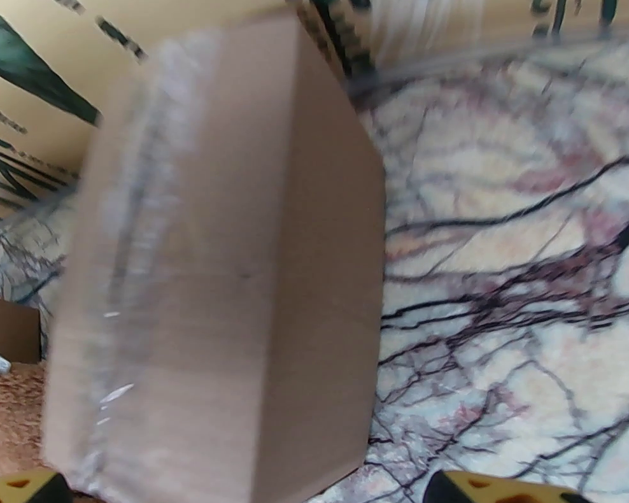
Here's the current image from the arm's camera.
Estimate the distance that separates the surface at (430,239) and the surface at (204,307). The distance is about 19.8cm.
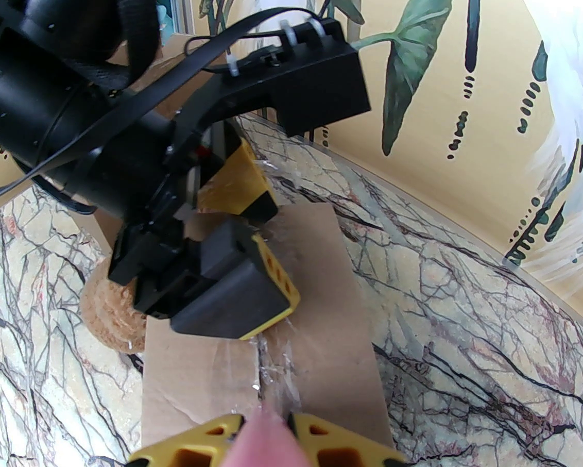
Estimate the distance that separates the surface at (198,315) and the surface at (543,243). The distance is about 48.7cm.
